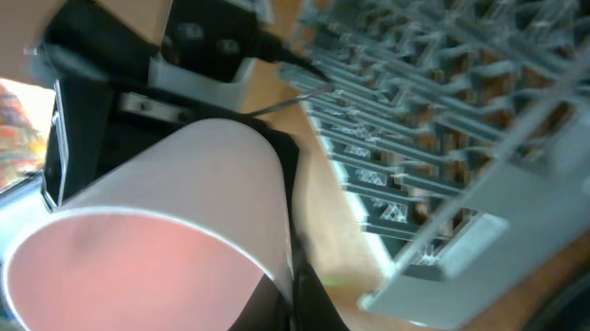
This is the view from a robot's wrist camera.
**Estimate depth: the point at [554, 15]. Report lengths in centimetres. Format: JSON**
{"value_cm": 23.5}

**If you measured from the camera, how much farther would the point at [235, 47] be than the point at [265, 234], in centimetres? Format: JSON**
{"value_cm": 8.0}

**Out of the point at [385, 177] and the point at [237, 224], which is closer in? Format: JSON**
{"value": "point at [237, 224]"}

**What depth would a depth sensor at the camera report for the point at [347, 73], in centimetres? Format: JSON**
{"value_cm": 46.2}

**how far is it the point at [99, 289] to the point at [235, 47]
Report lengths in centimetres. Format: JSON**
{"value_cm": 12.5}

